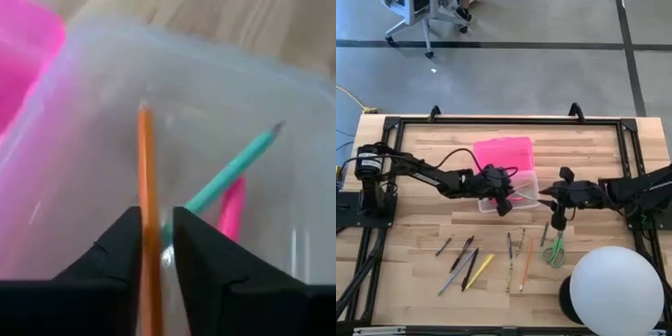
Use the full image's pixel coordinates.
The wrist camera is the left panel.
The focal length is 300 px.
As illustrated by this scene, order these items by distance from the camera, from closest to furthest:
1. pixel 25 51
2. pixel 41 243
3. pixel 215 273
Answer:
1. pixel 215 273
2. pixel 41 243
3. pixel 25 51

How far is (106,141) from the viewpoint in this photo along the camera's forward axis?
14.6cm

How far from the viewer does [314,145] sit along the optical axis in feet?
0.569

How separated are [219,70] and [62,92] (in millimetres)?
95

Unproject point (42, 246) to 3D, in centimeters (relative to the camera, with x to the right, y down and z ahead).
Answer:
(-5.0, 3.1, 11.6)

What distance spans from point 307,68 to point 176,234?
167mm

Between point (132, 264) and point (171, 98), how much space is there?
117 mm

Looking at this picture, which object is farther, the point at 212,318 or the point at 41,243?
the point at 41,243

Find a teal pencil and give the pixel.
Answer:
(229, 172)

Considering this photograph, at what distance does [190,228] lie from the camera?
8.7 centimetres

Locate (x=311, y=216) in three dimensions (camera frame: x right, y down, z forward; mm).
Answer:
(67, 23, 150)

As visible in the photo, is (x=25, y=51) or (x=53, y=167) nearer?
(x=53, y=167)

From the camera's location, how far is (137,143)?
0.483ft

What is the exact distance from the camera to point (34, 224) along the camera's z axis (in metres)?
0.118

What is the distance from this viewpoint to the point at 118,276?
59 mm

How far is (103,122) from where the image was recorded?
15.1 cm

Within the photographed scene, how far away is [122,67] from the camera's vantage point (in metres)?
0.164

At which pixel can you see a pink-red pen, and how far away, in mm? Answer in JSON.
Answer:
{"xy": [230, 209], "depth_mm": 127}

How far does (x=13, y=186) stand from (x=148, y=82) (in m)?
0.089
